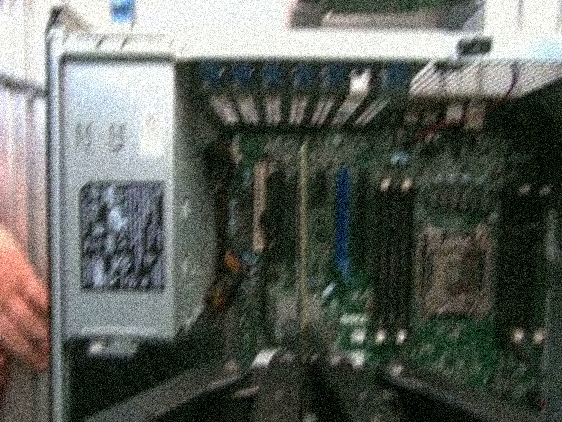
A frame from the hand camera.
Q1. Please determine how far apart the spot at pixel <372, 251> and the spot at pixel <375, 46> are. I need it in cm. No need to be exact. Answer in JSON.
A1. {"answer_cm": 21}

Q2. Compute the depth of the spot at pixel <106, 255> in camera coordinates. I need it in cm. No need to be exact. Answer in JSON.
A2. {"answer_cm": 20}

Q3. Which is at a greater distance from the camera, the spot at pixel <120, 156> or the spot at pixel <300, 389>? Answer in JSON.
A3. {"answer": "spot at pixel <120, 156>"}

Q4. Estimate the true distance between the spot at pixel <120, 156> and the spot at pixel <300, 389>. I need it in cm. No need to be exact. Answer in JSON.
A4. {"answer_cm": 17}

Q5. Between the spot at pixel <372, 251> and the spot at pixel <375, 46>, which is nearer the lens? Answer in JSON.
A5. {"answer": "spot at pixel <375, 46>"}

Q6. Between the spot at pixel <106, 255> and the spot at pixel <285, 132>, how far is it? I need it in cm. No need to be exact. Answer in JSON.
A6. {"answer_cm": 21}

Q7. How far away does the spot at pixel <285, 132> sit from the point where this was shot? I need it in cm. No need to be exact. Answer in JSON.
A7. {"answer_cm": 34}

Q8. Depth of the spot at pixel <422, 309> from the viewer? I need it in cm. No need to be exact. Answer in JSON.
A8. {"answer_cm": 35}

